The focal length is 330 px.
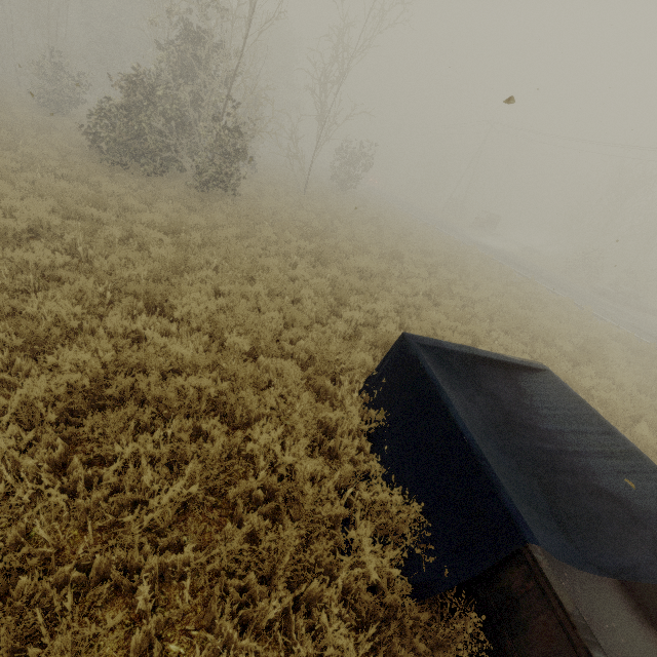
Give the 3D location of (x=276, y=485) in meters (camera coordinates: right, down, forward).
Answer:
(-0.59, 1.79, 3.77)

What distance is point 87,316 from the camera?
16.9ft

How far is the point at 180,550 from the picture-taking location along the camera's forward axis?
314 centimetres

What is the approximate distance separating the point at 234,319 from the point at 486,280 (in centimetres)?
1290

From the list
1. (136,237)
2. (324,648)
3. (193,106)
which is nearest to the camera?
(324,648)

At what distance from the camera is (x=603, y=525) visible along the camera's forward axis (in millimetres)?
3525

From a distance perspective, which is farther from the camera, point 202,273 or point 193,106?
point 193,106

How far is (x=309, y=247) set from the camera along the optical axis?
1120 centimetres

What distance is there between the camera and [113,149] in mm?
13453

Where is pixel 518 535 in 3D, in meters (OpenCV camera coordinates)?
(1.53, 1.66, 2.64)

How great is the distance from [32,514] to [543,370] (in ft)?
22.8

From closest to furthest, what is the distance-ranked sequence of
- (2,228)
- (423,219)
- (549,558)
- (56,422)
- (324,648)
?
1. (324,648)
2. (56,422)
3. (549,558)
4. (2,228)
5. (423,219)

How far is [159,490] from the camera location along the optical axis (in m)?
3.38

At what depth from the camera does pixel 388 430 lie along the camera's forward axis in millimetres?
4621

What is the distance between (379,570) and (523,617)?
1.17m

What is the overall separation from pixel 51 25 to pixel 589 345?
3295cm

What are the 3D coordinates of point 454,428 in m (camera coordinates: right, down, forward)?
(1.38, 1.10, 3.61)

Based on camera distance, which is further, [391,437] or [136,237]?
[136,237]

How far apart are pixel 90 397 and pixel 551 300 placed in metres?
18.0

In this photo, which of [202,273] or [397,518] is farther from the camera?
[202,273]

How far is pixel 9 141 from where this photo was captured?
1110 centimetres
